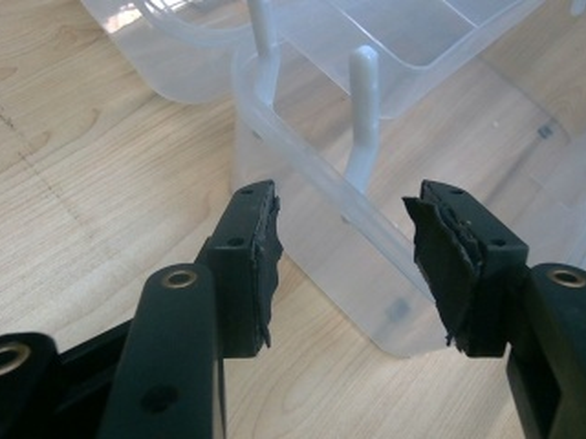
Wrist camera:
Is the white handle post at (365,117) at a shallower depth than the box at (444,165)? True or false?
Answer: True
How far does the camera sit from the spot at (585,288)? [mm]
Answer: Around 66 mm
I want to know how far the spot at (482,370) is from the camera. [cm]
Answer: Around 25.0 cm
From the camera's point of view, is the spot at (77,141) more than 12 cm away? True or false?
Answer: True
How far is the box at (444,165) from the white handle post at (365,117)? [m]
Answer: Around 0.195 m
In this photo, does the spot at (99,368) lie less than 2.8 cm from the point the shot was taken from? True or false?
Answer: False
